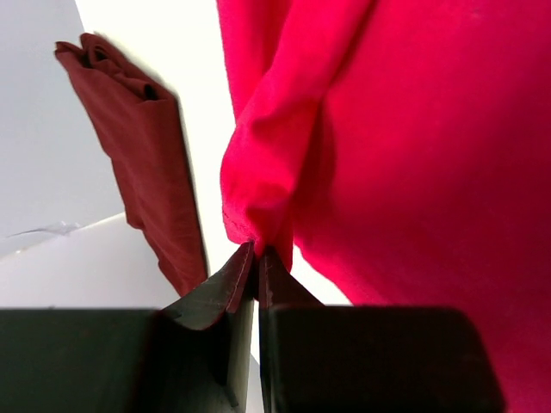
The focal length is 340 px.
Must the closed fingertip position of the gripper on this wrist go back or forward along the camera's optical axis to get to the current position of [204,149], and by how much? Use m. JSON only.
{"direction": "forward", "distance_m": 0.091}

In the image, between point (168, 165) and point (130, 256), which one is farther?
point (130, 256)

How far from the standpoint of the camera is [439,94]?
3.53 inches

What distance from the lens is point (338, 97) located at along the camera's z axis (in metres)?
0.117

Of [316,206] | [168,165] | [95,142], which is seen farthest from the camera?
[95,142]

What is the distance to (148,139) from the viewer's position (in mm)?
249

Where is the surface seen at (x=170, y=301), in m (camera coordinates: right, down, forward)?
(-0.149, 0.133, 0.496)

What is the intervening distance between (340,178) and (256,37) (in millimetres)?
63

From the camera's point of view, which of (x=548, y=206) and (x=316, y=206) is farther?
(x=316, y=206)

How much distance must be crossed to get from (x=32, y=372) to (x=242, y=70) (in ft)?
0.429

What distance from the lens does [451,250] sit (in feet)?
0.351

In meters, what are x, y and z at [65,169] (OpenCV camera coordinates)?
(-0.310, -0.064, 0.501)

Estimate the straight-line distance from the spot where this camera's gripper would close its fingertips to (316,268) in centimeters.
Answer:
3.7

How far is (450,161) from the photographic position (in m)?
0.095

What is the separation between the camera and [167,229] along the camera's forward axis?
1.042ft

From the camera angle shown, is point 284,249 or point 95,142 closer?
point 284,249

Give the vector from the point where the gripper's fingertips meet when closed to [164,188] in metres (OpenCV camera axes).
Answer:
(-0.084, -0.036, 0.132)

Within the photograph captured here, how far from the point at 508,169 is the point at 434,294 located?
0.054m

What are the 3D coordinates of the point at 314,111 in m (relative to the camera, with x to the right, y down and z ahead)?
(0.016, -0.038, 0.126)

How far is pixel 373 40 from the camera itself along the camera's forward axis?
0.098 m

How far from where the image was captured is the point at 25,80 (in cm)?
40.7

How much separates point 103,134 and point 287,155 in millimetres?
309

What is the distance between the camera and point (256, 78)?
0.448ft

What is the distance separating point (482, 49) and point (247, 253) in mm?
93

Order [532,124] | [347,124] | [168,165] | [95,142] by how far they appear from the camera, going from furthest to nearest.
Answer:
[95,142] > [168,165] > [347,124] > [532,124]

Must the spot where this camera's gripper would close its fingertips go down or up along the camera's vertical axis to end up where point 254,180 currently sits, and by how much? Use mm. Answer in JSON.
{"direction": "up", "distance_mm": 30}

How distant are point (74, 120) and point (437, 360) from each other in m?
0.547
